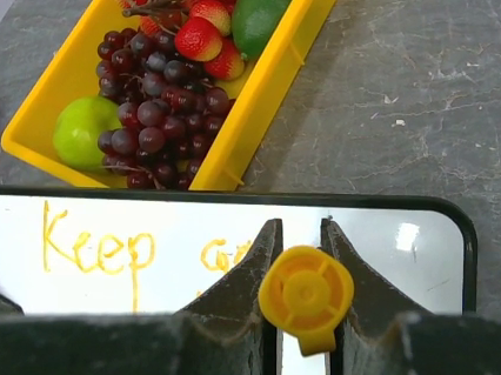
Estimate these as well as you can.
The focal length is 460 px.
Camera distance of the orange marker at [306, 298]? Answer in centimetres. 8.1 cm.
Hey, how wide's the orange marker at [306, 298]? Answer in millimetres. 16 mm.
